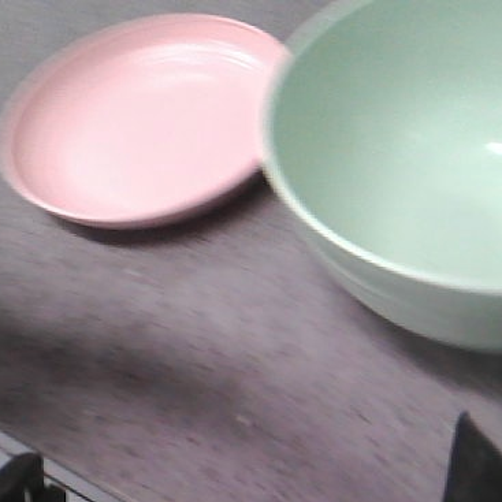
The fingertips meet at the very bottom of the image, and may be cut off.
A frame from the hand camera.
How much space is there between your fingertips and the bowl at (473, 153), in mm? 297
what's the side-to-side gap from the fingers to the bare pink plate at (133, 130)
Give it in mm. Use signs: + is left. 75
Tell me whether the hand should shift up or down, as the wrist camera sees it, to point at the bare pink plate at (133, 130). up
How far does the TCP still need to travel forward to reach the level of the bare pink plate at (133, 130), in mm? 366
